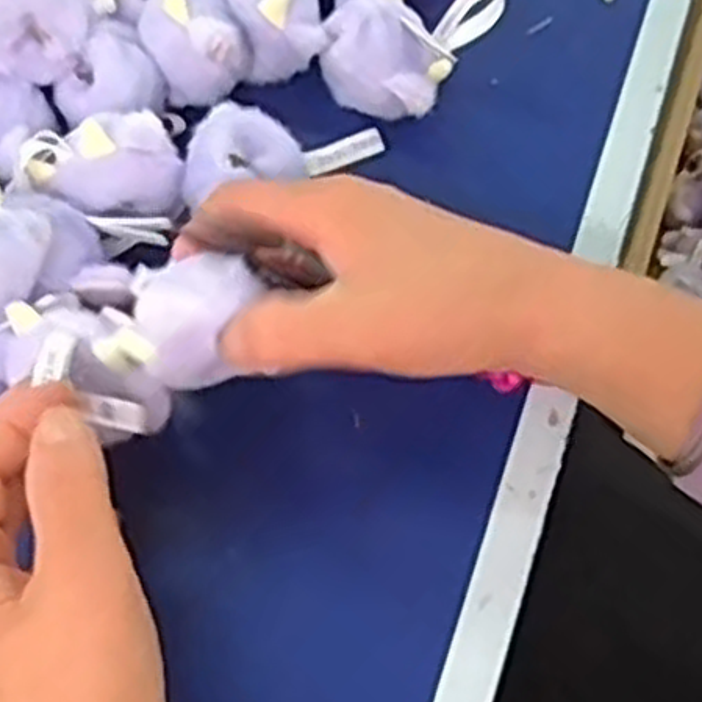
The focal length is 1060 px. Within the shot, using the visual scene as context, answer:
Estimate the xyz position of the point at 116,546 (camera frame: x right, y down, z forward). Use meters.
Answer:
(-0.067, 0.056, 0.303)

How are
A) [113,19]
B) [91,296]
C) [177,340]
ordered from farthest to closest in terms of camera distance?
[113,19]
[91,296]
[177,340]

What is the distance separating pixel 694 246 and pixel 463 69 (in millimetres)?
620

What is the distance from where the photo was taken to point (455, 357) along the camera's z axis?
354 mm

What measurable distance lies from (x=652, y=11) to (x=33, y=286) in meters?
0.325

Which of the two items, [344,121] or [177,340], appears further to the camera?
[344,121]

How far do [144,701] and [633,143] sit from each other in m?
0.322

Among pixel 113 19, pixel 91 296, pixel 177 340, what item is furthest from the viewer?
pixel 113 19

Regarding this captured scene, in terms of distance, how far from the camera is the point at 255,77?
504 mm

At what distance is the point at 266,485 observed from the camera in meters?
0.405

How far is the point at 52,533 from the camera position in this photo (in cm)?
29.7

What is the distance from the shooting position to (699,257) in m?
1.046

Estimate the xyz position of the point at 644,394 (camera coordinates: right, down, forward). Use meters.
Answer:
(0.102, 0.015, 0.364)

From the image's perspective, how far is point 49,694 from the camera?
28.3cm

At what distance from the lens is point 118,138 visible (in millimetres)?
427

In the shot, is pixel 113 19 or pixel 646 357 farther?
pixel 113 19

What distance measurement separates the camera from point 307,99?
504 millimetres

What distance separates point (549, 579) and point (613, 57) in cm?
25.0

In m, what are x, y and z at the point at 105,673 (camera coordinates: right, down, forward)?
(-0.067, 0.088, 0.287)

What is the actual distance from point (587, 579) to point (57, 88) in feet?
1.039

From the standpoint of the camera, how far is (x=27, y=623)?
288 mm

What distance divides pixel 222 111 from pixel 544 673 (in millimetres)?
279
